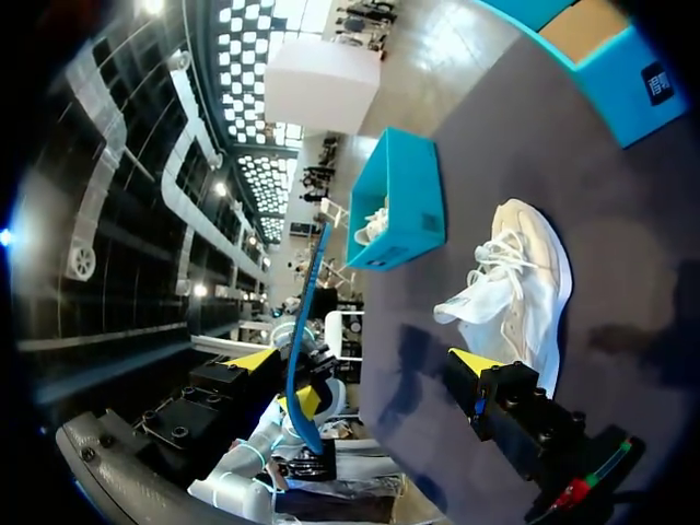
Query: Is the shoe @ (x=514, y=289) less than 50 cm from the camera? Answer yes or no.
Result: Yes.
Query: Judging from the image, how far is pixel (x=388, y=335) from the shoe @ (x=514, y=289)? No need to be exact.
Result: Around 57 cm.
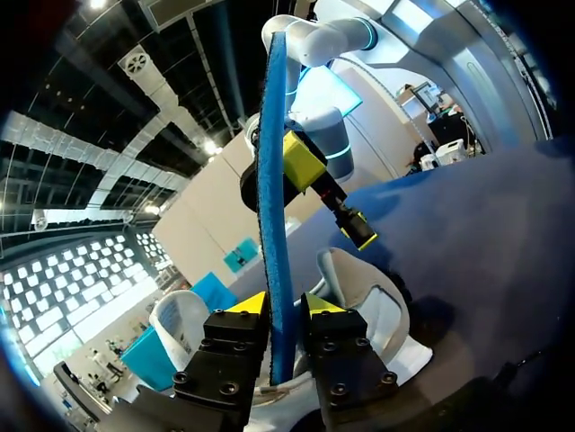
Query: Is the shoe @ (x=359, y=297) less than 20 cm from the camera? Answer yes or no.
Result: Yes.
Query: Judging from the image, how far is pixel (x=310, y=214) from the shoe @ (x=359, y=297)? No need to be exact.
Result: Around 209 cm.
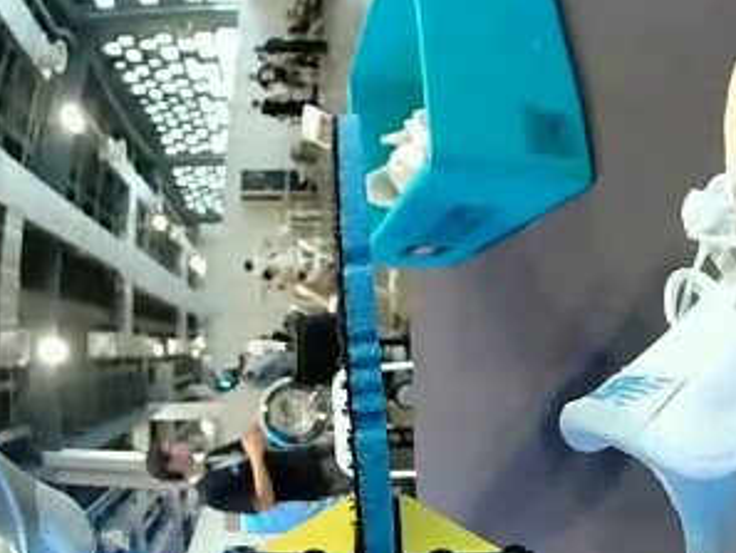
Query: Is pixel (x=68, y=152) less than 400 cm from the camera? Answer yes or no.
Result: No.
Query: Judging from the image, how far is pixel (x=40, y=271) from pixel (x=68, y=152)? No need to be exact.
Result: Around 177 cm.
